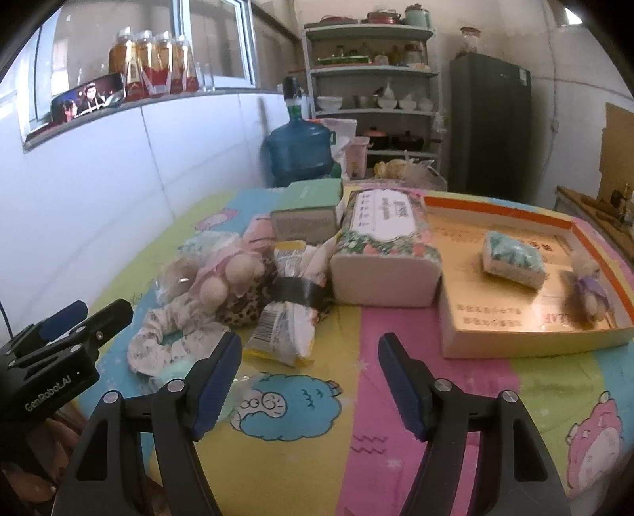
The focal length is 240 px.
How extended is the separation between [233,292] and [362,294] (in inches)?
4.00

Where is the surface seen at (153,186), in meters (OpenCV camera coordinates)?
(-0.313, -0.169, 0.389)

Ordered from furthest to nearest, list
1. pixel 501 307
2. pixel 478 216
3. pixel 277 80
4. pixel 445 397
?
pixel 277 80 > pixel 478 216 > pixel 501 307 > pixel 445 397

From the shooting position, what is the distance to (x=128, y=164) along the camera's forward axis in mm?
316

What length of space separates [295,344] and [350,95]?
7.113 ft

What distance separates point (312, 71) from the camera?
1.337 meters

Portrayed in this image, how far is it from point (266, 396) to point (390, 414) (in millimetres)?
84

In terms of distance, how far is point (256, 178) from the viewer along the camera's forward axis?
84.3 cm

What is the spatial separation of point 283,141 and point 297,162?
102 mm

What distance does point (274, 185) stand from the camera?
0.996m

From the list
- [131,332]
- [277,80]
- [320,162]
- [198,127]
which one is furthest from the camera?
[277,80]

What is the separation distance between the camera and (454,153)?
160.9 centimetres

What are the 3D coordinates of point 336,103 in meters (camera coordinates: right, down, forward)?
(0.182, -1.267, 1.524)

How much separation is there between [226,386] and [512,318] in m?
0.224

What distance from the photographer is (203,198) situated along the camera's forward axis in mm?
513

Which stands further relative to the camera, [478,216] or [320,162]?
[320,162]

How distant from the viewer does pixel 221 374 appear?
0.087 metres

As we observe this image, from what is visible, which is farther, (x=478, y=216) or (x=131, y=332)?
(x=478, y=216)

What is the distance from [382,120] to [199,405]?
2192mm

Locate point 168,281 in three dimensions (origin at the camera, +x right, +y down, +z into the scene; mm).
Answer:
(-144, 10, 216)

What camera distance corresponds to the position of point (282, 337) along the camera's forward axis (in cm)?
15.9

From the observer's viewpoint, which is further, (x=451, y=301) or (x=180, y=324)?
(x=180, y=324)

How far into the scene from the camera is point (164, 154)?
40.0cm
